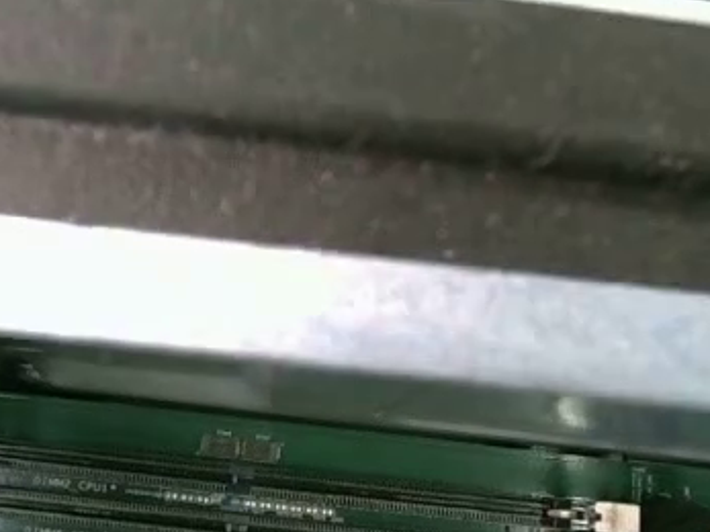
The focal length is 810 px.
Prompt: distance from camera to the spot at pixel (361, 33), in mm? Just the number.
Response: 37

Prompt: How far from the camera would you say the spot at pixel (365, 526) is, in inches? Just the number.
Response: 6.9

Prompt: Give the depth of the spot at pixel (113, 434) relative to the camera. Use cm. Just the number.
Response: 17.5

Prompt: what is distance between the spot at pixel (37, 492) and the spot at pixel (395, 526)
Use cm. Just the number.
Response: 7.8

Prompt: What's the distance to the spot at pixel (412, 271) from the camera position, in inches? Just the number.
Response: 1.4

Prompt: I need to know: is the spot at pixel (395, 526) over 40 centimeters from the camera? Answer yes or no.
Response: No

